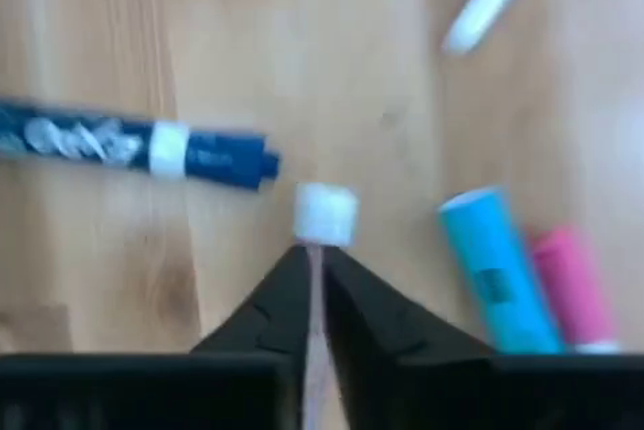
how much further does the gripper need to advance to be level with the blue marker at pixel (480, 227)
Give it in millimeters. Use a full sentence.
Along where the gripper points, the separation between its tips and the blue marker at pixel (480, 227) is 24 millimetres.
how much further does the gripper need to advance to be level with the pink marker at pixel (561, 254)
Give it in millimeters. Use a full sentence.
Along where the gripper points, the separation between its tips and the pink marker at pixel (561, 254) is 28 millimetres.
how far left right up down to get on the blue marker at pixel (480, 227)
Give it in millimeters. Use a full sentence.
The end effector points straight at the blue marker at pixel (480, 227) after shifting 51 millimetres to the right and 0 millimetres up.
How much left-right adjustment before the fingers are lined up with the pink marker at pixel (561, 254)? Give it in millimeters. Use a full sentence.
The left/right displacement of the pink marker at pixel (561, 254) relative to the tool tip is 81 millimetres to the right.
